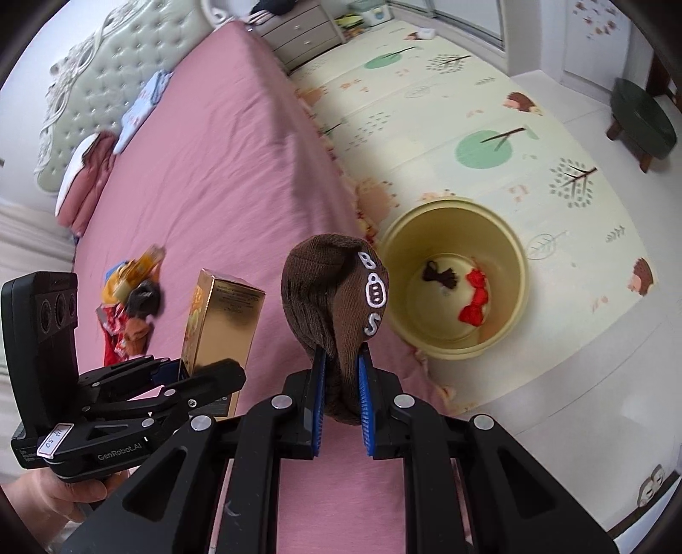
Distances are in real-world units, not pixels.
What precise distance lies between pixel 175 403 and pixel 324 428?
139mm

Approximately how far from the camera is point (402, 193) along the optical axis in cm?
77.4

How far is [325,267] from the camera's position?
0.388ft

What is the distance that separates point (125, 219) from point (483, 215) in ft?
2.944

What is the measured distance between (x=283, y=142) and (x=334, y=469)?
0.421 meters

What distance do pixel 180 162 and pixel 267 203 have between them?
32.3 centimetres

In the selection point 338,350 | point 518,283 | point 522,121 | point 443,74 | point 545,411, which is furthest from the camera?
point 443,74

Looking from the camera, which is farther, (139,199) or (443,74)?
(443,74)

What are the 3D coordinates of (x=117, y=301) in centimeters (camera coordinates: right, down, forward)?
(-40.4, 2.8, 34.6)

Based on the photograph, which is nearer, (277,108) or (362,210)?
(277,108)

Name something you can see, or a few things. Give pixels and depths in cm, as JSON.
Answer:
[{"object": "bottle", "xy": [143, 267], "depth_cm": 35.5}, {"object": "patterned play mat", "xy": [468, 107], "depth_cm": 71.9}, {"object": "yellow bucket", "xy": [507, 323], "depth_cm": 37.4}, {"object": "dark brown strap", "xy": [434, 275], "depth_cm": 67.9}, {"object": "pink bed", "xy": [205, 170], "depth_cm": 37.3}, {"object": "red cloth", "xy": [475, 298], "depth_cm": 62.0}]

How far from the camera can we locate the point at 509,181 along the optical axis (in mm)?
635

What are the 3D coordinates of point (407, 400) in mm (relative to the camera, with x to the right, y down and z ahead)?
(22, 38, 79)

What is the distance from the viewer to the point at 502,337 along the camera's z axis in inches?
14.50

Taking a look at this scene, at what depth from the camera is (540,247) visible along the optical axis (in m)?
0.575

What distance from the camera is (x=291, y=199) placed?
296 millimetres

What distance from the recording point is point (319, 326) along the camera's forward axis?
11.7 centimetres

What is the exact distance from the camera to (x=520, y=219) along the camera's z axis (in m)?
0.610
